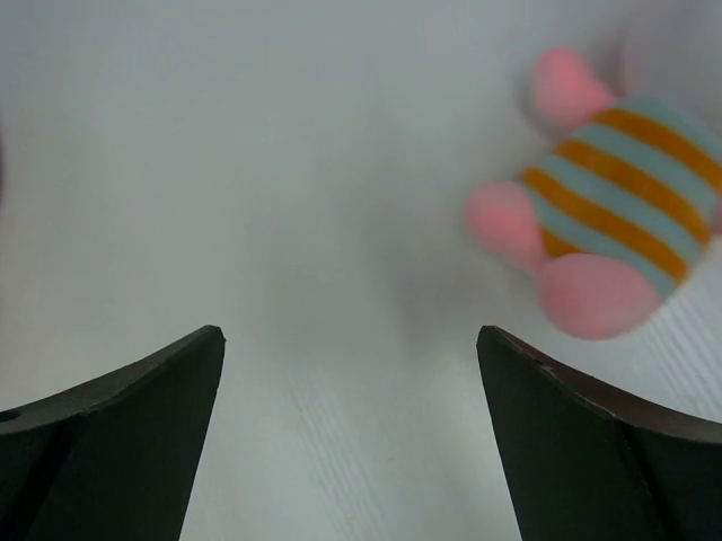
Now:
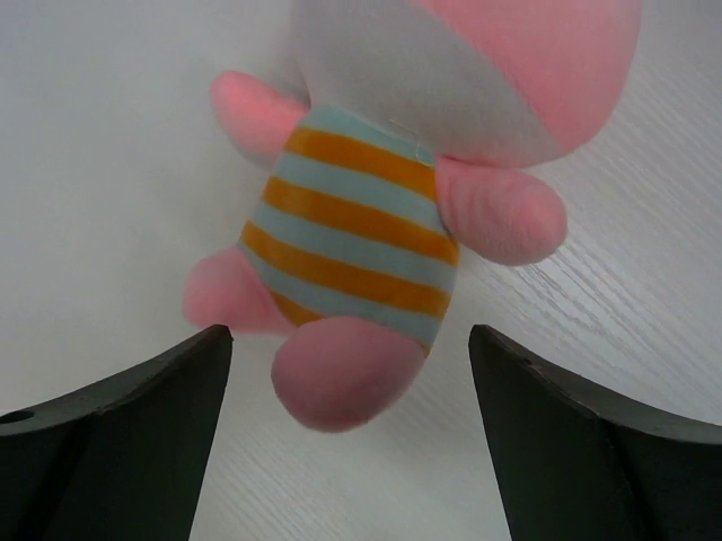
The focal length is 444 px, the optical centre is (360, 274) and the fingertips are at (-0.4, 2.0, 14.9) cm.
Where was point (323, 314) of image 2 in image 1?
[591, 251]
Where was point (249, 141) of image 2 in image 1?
[560, 107]
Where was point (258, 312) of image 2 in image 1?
[528, 237]
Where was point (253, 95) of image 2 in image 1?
[580, 72]
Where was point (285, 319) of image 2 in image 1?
[542, 248]
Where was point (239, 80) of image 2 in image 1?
[571, 57]
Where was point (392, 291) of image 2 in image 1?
[656, 252]
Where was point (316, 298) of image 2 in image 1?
[589, 239]
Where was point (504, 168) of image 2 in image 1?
out of view
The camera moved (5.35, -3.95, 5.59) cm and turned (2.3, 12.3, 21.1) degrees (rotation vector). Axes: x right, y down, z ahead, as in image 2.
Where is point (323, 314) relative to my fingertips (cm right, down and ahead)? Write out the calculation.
In image 1: (591, 251)
Lens distortion: small
Corrected for the turn = (591, 251) rotated by (-2.3, -12.3, -21.1) degrees = (464, 211)
Disparity in x = 464 - 323 = 141 px
Pixels from centre = 464 - 360 = 104 px
Depth = (focal length * move right - pixels from centre * move ahead) / disparity = (444 * 5.35 - 104 * 5.59) / 141 = (2375.4 - 581.36) / 141 = 1794.04 / 141 = 12.7 cm
Right of the camera = (x - centre x) * depth / focal length = (323 - 360) * 12.7 / 444 = -1.1 cm
Down from the camera = (y - centre y) * depth / focal length = (314 - 274) * 12.7 / 444 = 1.1 cm
From the fingertips = (right, down, depth) - fingertips = (-1.1, 1.1, 12.7) - (-0.4, 2.0, 14.9) = (-0.7, -0.9, -2.2) cm
Between the fingers? no
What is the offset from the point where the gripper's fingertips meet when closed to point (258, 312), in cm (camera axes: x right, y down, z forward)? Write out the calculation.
In image 1: (528, 237)
Lens distortion: small
Corrected for the turn = (528, 237) rotated by (-2.3, -12.3, -21.1) degrees = (408, 218)
Disparity in x = 408 - 258 = 150 px
Pixels from centre = 408 - 360 = 48 px
Depth = (focal length * move right - pixels from centre * move ahead) / disparity = (444 * 5.35 - 48 * 5.59) / 150 = (2375.4 - 268.32) / 150 = 2107.08 / 150 = 14.0 cm
Right of the camera = (x - centre x) * depth / focal length = (258 - 360) * 14.0 / 444 = -3.2 cm
Down from the camera = (y - centre y) * depth / focal length = (312 - 274) * 14.0 / 444 = 1.2 cm
From the fingertips = (right, down, depth) - fingertips = (-3.2, 1.2, 14.0) - (-0.4, 2.0, 14.9) = (-2.8, -0.8, -0.9) cm
Between the fingers? maybe
